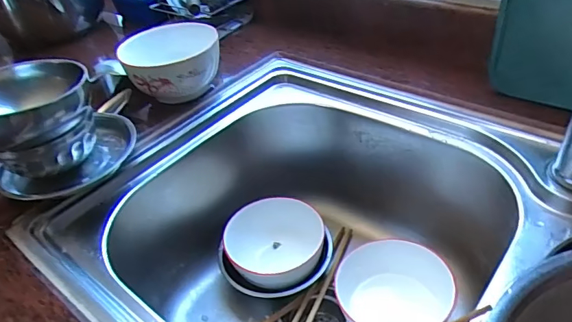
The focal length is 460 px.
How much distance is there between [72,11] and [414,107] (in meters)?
0.629

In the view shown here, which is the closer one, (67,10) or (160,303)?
(160,303)

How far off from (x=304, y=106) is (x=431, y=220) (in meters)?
0.221

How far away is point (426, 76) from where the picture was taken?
22.76 inches

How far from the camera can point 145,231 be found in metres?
0.521

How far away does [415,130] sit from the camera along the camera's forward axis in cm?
54.6

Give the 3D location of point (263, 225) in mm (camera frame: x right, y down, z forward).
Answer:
(-32, 89, 632)

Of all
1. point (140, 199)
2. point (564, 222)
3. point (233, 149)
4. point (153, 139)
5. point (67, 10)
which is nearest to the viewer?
point (564, 222)

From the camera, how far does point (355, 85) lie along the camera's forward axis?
1.982 feet

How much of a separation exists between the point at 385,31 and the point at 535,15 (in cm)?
21.5

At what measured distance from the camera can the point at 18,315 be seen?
0.357m

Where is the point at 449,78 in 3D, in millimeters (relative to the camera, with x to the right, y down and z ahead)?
(199, -101, 560)

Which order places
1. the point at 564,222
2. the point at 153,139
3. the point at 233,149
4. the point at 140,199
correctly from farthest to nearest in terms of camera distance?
1. the point at 233,149
2. the point at 153,139
3. the point at 140,199
4. the point at 564,222

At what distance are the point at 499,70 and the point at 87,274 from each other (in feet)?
1.547

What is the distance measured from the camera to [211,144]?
60.1 centimetres

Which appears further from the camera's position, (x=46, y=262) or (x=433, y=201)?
(x=433, y=201)

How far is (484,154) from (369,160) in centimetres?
16.3

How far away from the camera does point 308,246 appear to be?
26.45 inches

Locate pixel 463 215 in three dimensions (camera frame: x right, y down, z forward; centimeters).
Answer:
(20.6, 6.3, 53.4)

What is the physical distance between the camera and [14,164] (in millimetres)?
443

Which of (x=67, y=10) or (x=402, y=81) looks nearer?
(x=402, y=81)

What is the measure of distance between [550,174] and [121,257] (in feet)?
1.431

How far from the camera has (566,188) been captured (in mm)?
422
